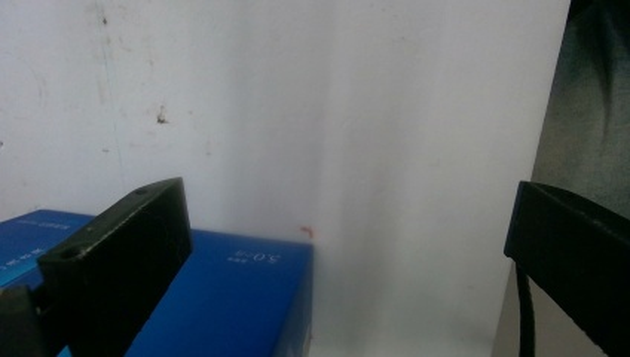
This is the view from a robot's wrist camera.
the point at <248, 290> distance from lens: 188 mm.
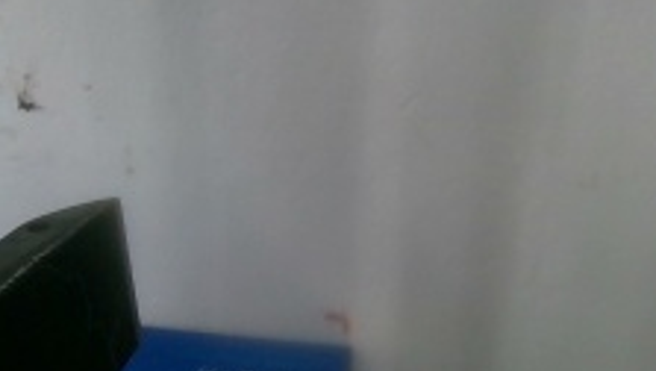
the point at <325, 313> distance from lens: 240 mm.
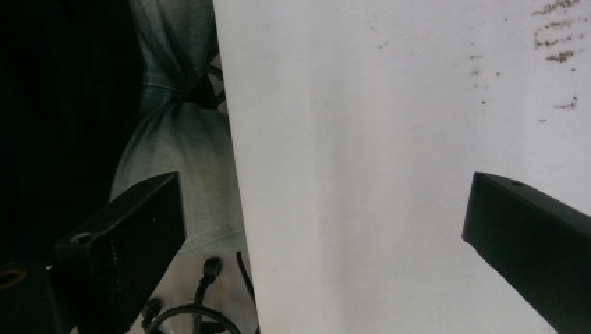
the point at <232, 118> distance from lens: 235 mm.
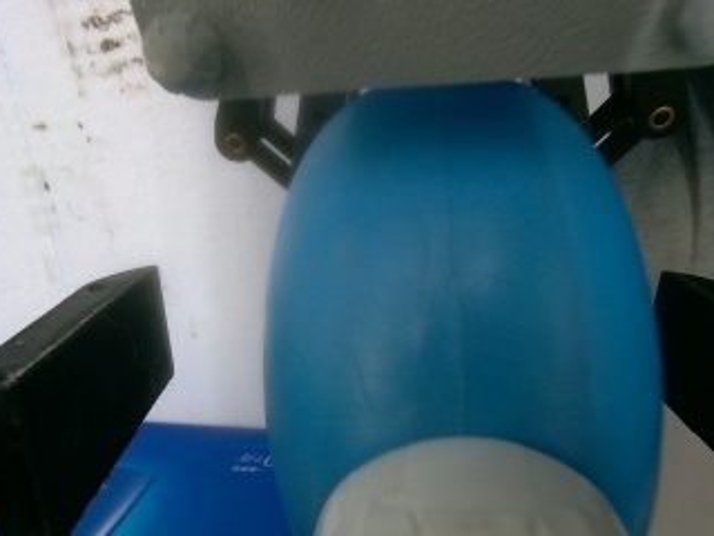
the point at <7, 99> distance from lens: 255 mm.
